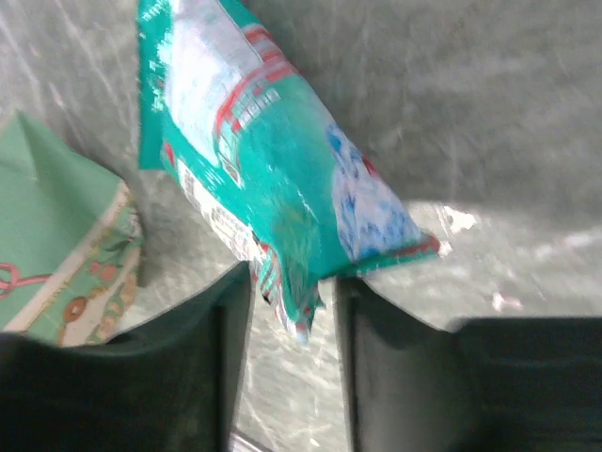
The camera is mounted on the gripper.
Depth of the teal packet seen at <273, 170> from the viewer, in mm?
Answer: Its depth is about 120 millimetres.
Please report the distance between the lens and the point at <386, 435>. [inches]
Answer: Somewhere near 2.7 inches.
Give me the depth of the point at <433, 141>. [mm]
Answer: Maybe 143 millimetres.
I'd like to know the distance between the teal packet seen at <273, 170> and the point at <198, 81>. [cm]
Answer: Close to 4.8 centimetres.
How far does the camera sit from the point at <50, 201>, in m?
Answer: It's about 0.290 metres away.
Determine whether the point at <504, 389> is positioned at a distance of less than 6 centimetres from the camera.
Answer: yes
